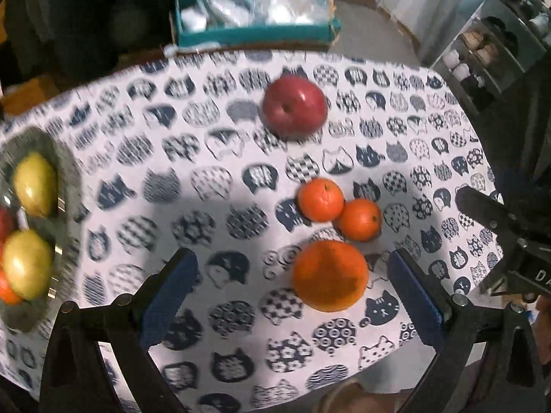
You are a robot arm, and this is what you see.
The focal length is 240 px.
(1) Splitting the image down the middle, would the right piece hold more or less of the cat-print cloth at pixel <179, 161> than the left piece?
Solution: less
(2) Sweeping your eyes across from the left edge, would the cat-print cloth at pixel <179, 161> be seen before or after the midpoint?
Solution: before
